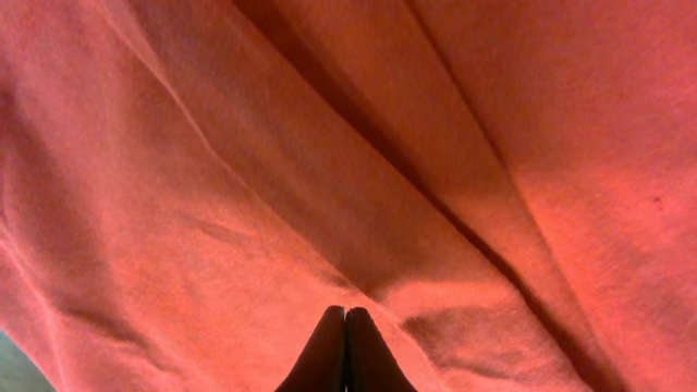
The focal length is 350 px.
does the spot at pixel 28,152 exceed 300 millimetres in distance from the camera No
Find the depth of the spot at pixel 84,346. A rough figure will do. 127 millimetres
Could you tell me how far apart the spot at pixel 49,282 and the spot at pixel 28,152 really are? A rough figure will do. 45 millimetres
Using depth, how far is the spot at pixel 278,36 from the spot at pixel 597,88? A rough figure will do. 86 millimetres
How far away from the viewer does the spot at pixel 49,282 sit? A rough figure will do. 123 millimetres
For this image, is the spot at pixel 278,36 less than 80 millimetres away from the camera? No
